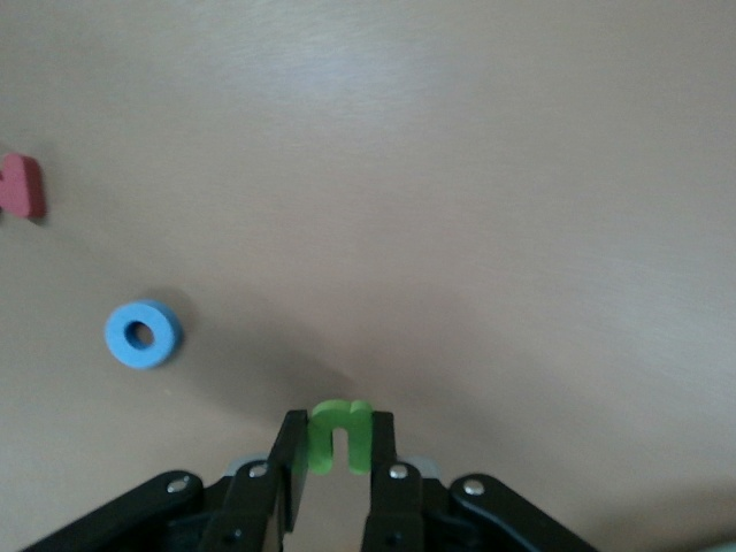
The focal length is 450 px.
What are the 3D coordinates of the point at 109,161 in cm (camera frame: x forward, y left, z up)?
(16.3, 9.6, 4.3)

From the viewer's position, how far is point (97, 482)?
0.181 m

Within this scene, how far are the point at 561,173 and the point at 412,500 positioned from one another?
0.127 metres

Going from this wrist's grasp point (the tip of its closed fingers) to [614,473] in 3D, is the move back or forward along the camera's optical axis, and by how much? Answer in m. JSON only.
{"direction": "forward", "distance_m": 0.021}

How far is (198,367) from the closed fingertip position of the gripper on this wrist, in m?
0.063

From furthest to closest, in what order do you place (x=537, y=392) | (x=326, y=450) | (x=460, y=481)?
(x=537, y=392) > (x=326, y=450) > (x=460, y=481)

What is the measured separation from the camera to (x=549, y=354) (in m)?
0.177

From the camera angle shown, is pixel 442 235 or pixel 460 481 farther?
pixel 442 235

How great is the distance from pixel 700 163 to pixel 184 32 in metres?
0.197

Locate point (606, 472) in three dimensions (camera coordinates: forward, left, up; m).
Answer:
(0.185, -0.099, -0.082)

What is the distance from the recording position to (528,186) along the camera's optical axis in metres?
0.168

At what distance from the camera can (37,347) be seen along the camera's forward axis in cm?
17.2

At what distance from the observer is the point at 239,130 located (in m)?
0.162

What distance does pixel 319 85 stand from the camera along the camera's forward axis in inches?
6.33

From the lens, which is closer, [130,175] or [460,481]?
[460,481]

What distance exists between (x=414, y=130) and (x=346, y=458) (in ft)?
0.434

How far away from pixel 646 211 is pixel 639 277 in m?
0.026

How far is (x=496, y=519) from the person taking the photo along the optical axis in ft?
0.321

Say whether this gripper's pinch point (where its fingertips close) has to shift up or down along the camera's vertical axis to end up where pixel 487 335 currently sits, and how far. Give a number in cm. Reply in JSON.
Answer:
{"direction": "up", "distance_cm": 3.7}

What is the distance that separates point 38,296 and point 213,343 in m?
0.069

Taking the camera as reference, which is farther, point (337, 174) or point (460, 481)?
point (337, 174)

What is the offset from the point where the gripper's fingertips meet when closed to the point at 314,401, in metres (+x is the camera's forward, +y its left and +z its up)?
(0.014, 0.012, 0.010)

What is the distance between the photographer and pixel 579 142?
0.166 metres

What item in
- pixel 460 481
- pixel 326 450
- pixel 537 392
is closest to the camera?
pixel 460 481

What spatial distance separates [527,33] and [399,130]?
57 mm

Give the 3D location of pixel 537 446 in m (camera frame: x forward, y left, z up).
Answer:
(0.183, -0.069, -0.070)

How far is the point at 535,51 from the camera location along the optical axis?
161mm
